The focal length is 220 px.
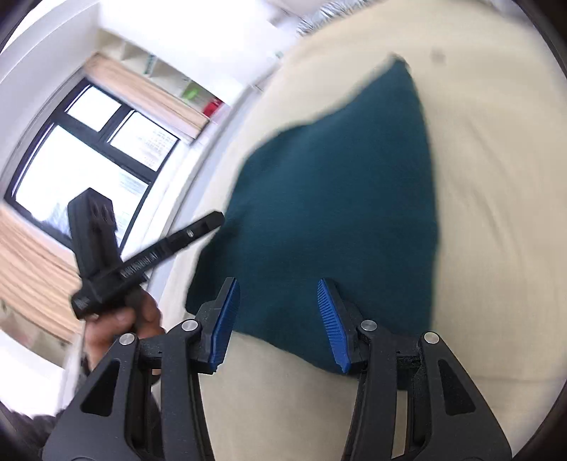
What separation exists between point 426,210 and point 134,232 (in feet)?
7.512

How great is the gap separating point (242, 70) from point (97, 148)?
162.8cm

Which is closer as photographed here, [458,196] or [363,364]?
[363,364]

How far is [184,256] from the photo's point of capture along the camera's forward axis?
13.76 inches

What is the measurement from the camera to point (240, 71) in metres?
1.585

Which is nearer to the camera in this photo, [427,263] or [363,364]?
[363,364]

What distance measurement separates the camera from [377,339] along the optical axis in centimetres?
6.9

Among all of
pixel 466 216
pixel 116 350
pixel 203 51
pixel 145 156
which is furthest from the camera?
pixel 145 156

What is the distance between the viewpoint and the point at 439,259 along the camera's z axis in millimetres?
90

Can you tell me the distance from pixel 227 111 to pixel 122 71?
1.475 m

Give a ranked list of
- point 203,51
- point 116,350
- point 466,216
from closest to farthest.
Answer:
point 116,350 < point 466,216 < point 203,51

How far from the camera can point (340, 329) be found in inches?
3.10

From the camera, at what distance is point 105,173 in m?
1.659

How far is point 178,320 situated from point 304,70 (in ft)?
1.814

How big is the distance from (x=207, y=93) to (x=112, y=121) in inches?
42.28

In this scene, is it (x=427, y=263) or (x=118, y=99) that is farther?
(x=118, y=99)

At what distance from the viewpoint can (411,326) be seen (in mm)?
85

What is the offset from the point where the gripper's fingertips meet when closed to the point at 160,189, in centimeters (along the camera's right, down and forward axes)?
(-120.1, -43.3, 183.9)

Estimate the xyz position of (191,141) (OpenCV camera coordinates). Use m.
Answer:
(-0.923, -0.923, 2.055)

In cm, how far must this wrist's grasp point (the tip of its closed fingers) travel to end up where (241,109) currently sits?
173.8

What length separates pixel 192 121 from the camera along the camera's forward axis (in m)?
1.982

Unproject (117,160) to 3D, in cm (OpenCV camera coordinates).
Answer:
(-163.8, -70.3, 171.8)

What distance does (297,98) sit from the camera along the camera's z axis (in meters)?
0.336

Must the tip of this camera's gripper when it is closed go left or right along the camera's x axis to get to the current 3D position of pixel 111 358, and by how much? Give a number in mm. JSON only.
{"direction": "left", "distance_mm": 62}

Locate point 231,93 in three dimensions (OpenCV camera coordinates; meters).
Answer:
(-0.442, -1.252, 1.724)

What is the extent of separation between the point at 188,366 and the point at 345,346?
5.5 cm

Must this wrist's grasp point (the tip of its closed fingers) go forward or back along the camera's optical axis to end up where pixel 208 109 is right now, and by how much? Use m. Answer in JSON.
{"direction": "forward", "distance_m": 1.833}
